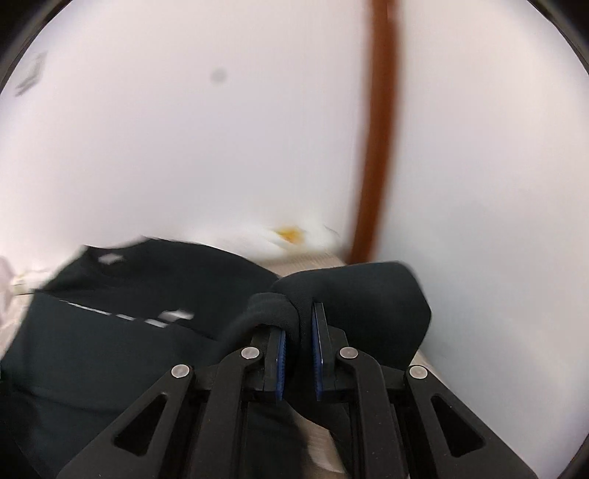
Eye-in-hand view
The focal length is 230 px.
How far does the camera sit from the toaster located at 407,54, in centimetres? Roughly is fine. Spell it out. toaster not found
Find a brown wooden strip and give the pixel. 379,129
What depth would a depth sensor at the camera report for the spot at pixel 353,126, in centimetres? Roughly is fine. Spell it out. forty centimetres
